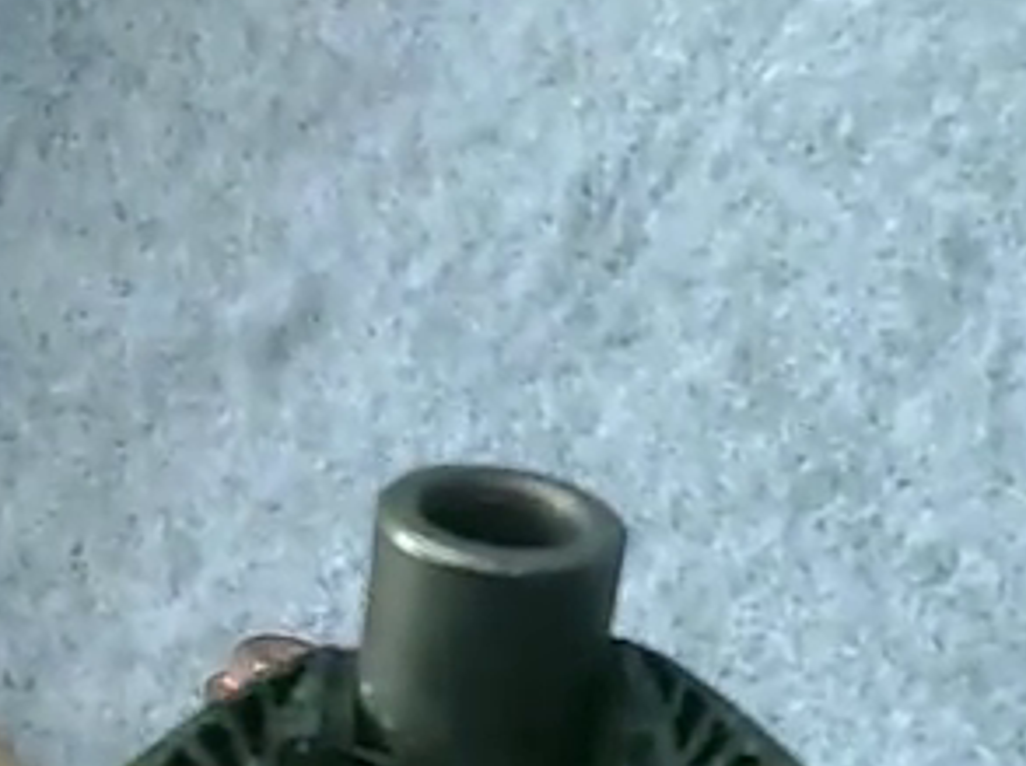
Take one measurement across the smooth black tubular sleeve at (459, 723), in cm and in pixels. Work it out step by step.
Physical span ~ 1.7 cm
Edges: (361, 710), (590, 741)
Span in the image = sqrt((590 - 361)**2 + (741 - 710)**2) = 231 px
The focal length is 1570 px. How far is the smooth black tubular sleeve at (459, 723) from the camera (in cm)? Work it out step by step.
Depth = focal length * physical span / span in the image = 1570 * 1.7 / 231 = 11.6 cm
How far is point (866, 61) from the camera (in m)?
0.202
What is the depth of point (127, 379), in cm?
25.6
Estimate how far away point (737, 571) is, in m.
0.201
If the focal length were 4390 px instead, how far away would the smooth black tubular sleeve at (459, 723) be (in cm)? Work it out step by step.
Depth = focal length * physical span / span in the image = 4390 * 1.7 / 231 = 32.3 cm
